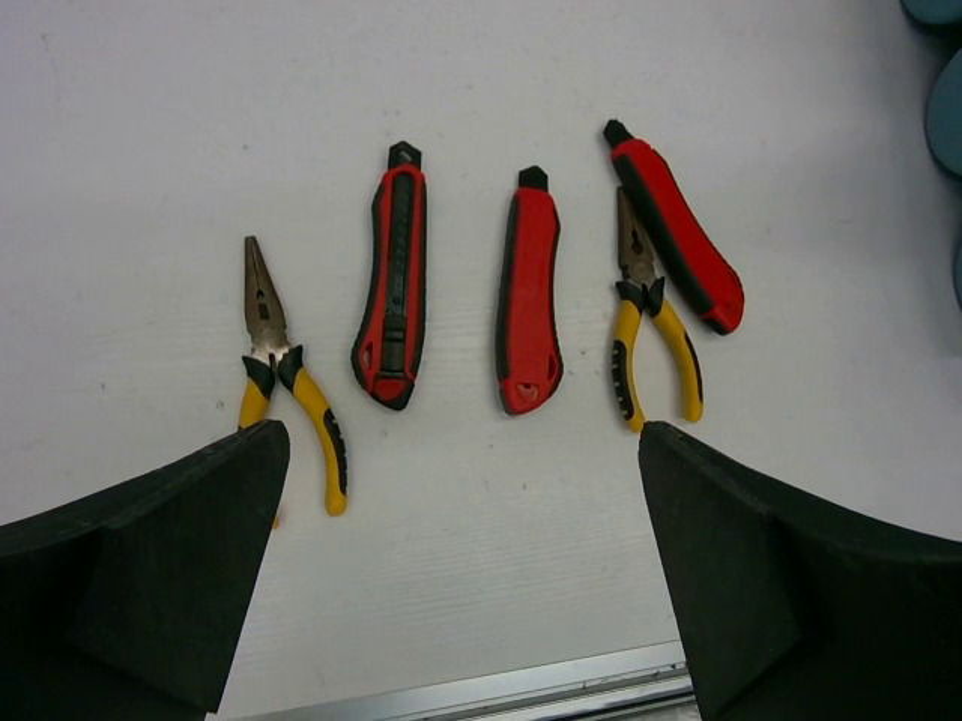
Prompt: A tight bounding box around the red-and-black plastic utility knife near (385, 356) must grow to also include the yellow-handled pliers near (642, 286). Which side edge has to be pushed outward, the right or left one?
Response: Right

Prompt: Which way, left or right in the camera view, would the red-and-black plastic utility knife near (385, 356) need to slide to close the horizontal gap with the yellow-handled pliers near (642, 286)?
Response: Right

